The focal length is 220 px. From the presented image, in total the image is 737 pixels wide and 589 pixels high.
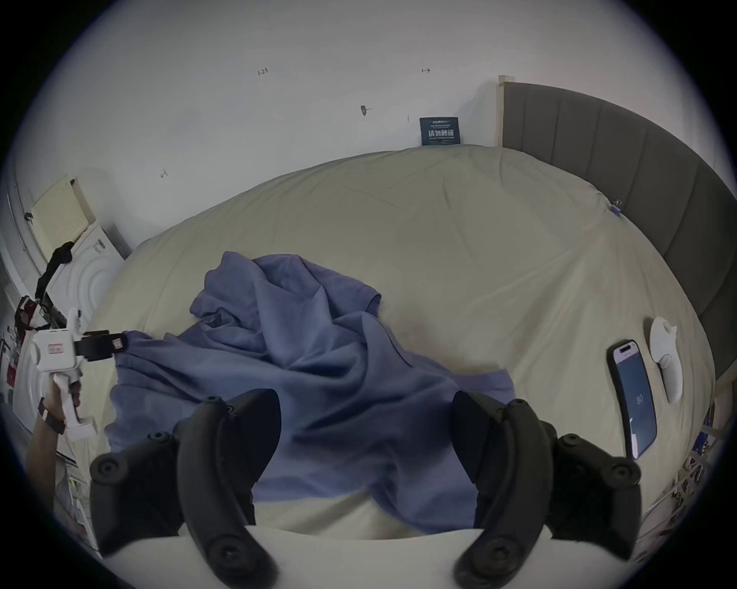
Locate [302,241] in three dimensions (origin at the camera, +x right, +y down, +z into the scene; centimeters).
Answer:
(-11.6, -9.3, 36.3)

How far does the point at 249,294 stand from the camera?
0.900 ft

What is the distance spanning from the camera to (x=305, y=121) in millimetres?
652

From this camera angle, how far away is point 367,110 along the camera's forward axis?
0.653m

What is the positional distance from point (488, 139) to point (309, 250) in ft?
3.289

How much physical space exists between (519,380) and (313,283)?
0.254 m

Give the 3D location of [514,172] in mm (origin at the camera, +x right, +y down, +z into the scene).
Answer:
(390, -327, 438)

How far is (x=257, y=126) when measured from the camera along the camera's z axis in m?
0.621

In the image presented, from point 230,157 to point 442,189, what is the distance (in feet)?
2.848

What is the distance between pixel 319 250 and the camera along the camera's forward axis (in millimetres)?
335

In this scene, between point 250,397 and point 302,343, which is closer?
point 250,397

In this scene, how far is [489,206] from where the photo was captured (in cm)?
34.4

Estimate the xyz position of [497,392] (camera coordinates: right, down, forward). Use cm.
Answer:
(10.8, 8.2, 15.1)

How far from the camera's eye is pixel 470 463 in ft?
0.254

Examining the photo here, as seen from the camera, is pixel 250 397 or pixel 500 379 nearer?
pixel 250 397

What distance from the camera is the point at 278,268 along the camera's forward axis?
29.2 cm

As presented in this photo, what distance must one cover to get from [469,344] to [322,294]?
16.9 cm

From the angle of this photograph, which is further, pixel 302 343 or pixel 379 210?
pixel 379 210

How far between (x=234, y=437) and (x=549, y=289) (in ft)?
1.073

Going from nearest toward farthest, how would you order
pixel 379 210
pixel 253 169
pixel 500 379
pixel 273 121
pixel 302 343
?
pixel 500 379 < pixel 302 343 < pixel 379 210 < pixel 273 121 < pixel 253 169

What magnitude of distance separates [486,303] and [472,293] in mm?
21

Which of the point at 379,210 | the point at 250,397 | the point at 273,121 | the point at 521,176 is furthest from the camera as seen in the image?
the point at 273,121

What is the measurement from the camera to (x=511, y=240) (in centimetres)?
27.9
